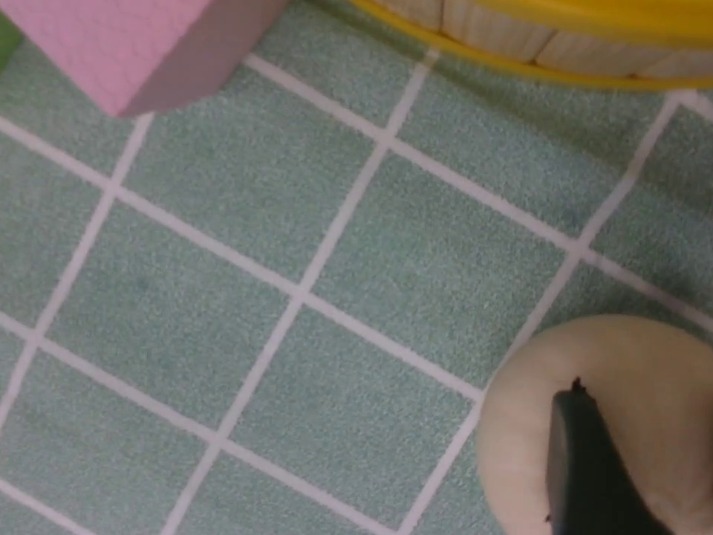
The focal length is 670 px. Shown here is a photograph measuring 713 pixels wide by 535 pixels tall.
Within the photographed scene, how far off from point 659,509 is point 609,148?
78 millimetres

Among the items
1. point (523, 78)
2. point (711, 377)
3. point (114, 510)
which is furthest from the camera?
point (114, 510)

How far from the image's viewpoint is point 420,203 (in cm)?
15.8

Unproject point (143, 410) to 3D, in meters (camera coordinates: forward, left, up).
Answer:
(0.176, 0.054, -0.037)

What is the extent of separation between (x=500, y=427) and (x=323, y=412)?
0.052 m

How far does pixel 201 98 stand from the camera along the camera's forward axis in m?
0.162

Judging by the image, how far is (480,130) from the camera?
153mm

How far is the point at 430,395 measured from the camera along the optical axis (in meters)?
0.162

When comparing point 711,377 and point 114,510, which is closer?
point 711,377

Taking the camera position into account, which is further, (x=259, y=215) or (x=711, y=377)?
(x=259, y=215)

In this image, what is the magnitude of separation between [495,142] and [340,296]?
0.052 metres

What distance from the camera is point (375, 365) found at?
6.46 inches

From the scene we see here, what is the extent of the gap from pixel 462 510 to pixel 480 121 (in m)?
0.094

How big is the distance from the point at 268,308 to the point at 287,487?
0.046m

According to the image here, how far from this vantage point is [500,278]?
158 mm

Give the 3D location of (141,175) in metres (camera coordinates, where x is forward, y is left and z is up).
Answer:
(0.166, 0.051, 0.022)

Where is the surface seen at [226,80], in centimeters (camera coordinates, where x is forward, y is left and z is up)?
(15.8, 3.0, 4.3)

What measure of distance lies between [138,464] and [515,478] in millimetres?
102

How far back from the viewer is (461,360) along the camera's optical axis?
160 mm

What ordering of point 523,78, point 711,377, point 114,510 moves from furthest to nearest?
point 114,510 > point 523,78 > point 711,377

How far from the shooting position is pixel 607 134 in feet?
0.490

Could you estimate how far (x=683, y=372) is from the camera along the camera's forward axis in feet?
0.397

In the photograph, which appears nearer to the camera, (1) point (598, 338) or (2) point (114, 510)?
(1) point (598, 338)
